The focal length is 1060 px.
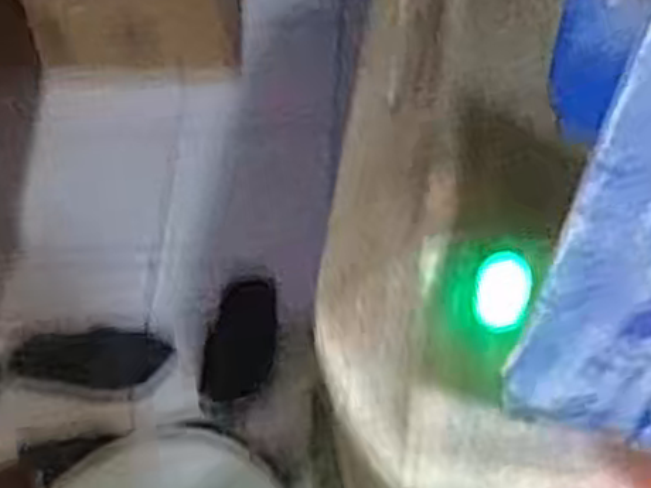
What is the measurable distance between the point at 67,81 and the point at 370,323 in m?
1.527

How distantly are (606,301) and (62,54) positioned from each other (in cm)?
172.3

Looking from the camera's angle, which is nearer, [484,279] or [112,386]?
[484,279]

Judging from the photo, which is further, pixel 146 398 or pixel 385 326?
pixel 146 398

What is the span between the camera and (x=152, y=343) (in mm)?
1769

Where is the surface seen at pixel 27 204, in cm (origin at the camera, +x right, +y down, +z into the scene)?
(-51.6, -7.1, 192.9)

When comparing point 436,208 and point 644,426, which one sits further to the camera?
point 436,208

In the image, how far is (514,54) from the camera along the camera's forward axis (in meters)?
0.643

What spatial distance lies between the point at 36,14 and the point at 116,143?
0.881ft

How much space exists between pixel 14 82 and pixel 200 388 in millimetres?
680

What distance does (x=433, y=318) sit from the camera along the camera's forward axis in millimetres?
590

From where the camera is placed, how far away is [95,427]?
171.7cm

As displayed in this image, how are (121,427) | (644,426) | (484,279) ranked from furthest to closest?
(121,427), (484,279), (644,426)

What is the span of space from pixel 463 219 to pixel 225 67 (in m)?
1.559

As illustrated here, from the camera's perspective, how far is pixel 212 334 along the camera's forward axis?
68.19 inches

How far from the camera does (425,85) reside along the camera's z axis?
0.664m

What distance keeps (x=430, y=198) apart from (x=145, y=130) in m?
1.437

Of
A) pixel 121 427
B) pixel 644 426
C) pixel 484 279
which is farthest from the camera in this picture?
pixel 121 427

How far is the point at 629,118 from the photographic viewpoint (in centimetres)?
40.4

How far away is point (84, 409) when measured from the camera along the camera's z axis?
1.733 meters

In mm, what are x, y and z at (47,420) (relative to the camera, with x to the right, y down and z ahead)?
(-427, 272, 1728)

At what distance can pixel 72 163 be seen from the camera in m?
1.958

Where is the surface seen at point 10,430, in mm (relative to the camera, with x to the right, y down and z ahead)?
(-480, 286, 1723)
